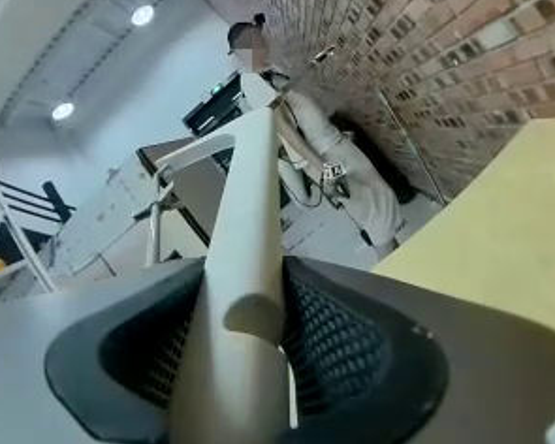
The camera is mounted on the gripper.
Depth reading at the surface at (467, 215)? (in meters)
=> 0.61 m
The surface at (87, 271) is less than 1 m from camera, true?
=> no
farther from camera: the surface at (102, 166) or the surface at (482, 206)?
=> the surface at (102, 166)
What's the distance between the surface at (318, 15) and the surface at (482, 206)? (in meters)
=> 1.22 m
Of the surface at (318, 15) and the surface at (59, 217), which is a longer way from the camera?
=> the surface at (59, 217)
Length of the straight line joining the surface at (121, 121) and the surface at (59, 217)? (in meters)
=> 2.53 m
